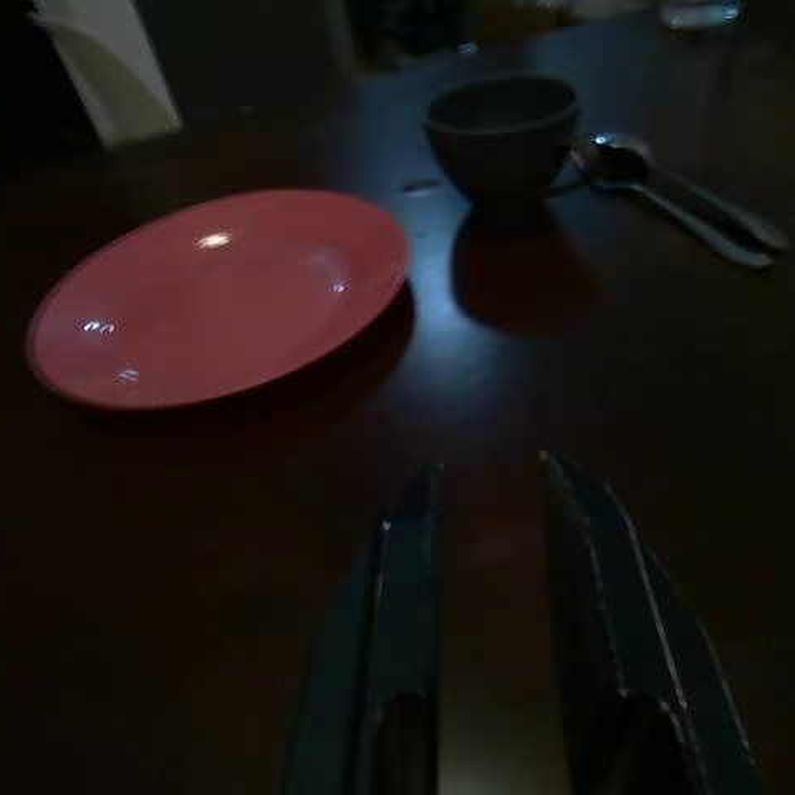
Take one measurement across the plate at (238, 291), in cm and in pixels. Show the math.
Real size ≈ 21.0 cm
Edges: (31, 361), (403, 237)
Size in pixels = √((403 - 31)² + (361 - 237)²) = 392 px
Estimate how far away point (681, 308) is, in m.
0.353
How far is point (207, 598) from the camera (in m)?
0.252
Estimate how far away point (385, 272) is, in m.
0.381
